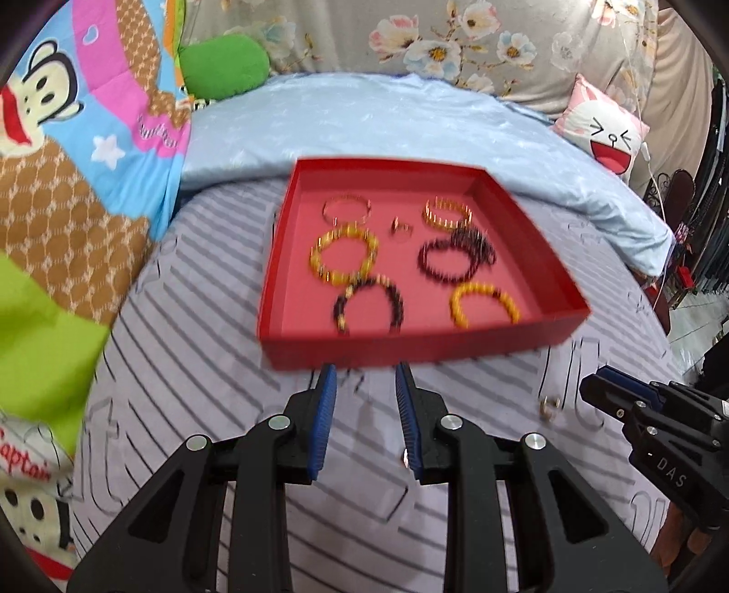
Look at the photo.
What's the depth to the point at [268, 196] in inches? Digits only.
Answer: 12.7
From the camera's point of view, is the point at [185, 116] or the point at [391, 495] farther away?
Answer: point at [185, 116]
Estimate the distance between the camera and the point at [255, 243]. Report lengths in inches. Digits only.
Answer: 10.5
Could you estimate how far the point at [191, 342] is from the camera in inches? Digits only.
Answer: 7.4
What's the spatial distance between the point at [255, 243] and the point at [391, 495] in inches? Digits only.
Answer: 9.8
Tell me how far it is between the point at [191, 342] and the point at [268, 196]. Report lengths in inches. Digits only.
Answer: 8.2
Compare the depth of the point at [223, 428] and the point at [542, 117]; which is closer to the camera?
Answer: point at [223, 428]
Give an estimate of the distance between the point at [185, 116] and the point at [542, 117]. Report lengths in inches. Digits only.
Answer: 47.6
